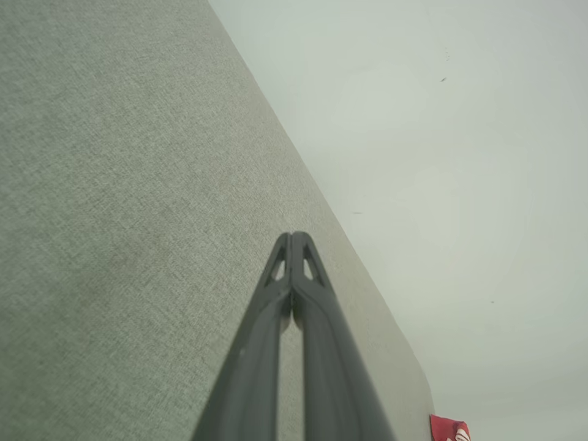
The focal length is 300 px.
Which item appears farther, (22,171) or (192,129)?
(192,129)

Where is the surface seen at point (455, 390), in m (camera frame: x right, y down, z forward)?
(0.513, 0.540, 0.908)

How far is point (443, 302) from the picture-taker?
749 mm

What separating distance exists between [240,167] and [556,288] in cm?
79.8

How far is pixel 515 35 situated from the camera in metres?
0.46

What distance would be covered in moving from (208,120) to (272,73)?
31.1 centimetres

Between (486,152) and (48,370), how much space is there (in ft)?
2.20

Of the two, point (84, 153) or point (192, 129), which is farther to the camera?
point (192, 129)

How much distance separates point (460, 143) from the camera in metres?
0.56

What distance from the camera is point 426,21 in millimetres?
478

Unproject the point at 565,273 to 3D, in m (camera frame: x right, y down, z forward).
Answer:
(0.616, 0.120, 0.653)

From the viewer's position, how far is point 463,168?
1.907 ft

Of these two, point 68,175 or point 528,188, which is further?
point 528,188

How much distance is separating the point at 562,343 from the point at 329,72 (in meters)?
0.88

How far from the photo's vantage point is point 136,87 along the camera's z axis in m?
0.22

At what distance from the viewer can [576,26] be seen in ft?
1.41

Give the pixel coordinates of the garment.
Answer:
[448,428]

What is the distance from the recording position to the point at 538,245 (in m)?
0.63
